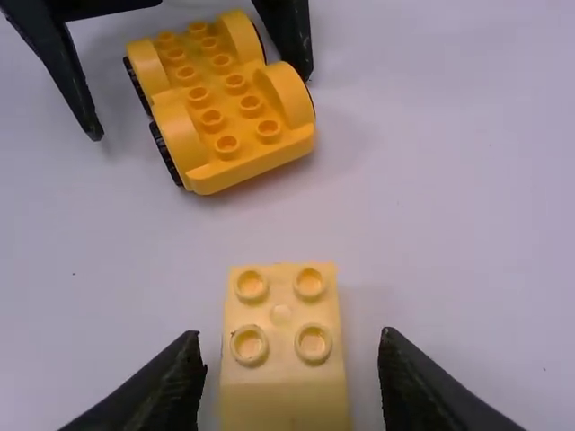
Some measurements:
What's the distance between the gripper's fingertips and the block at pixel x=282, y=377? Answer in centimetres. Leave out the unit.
1.0
